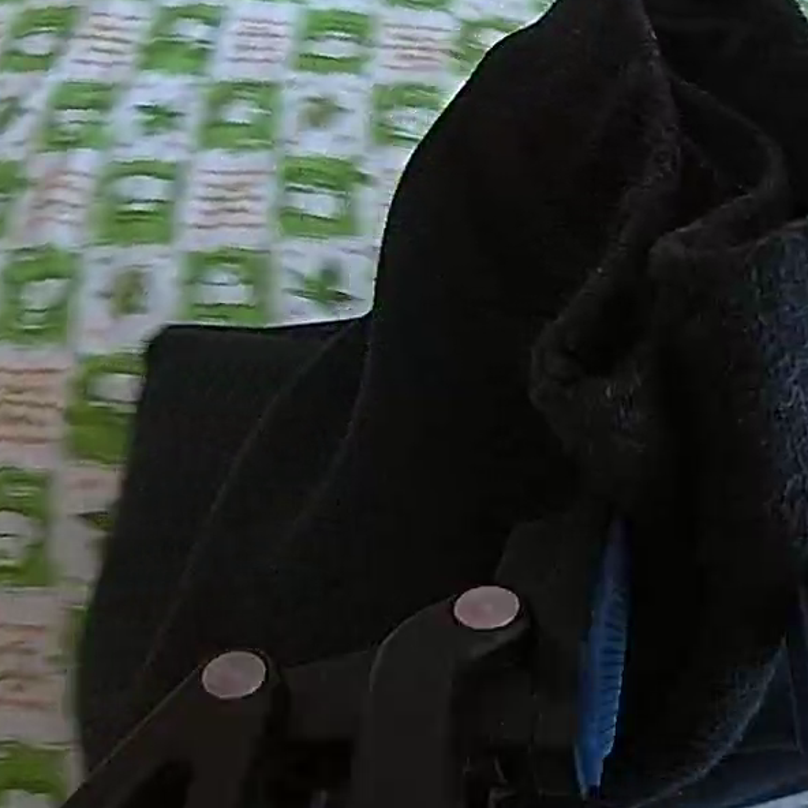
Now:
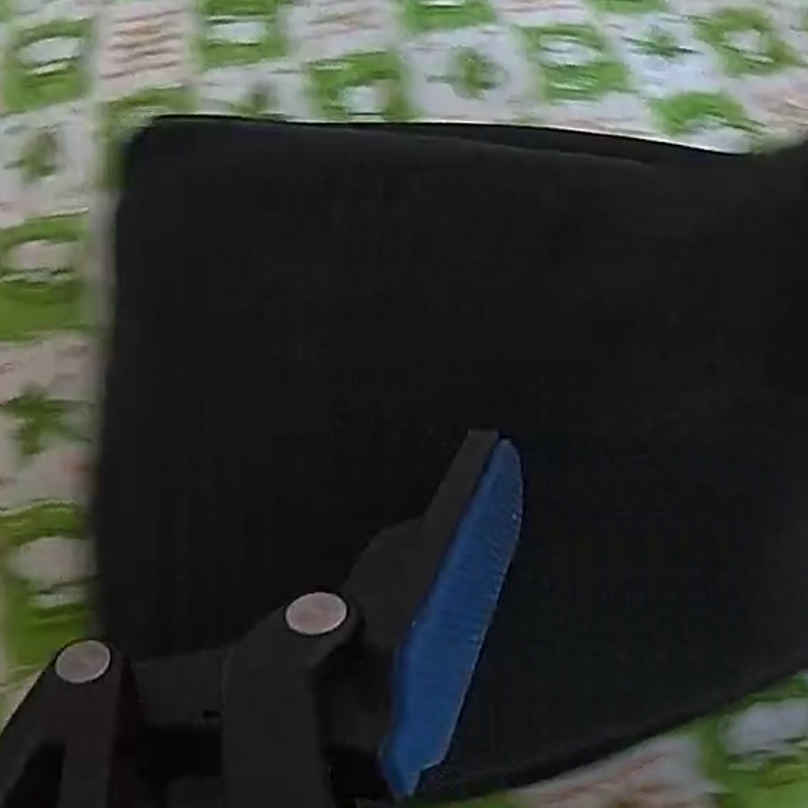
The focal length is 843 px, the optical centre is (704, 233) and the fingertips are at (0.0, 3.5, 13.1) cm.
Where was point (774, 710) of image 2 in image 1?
out of view
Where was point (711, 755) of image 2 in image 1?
out of view
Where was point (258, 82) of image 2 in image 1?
[328, 258]
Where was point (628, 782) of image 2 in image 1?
out of view
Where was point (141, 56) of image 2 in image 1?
[225, 212]
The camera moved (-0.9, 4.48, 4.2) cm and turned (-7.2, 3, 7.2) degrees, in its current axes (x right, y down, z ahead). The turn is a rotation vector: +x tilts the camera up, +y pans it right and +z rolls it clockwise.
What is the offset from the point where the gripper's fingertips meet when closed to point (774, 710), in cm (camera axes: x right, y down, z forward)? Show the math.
Same point in image 1: out of view, so can't triangulate
Estimated depth ≈ 19.4 cm
Right of the camera ≈ 1.8 cm
Down from the camera ≈ 12.4 cm
Offset = (right, down, depth) − fingertips = (1.8, 12.4, 19.4) − (0.0, 3.5, 13.1) = (1.8, 8.9, 6.3) cm
Between the fingers? no
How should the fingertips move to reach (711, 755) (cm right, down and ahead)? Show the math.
Same point in image 1: out of view, so can't triangulate
Estimated depth ≈ 18.2 cm
Right of the camera ≈ 0.2 cm
Down from the camera ≈ 13.1 cm
Offset = (right, down, depth) − fingertips = (0.2, 13.1, 18.2) − (0.0, 3.5, 13.1) = (0.2, 9.6, 5.1) cm
Between the fingers? no
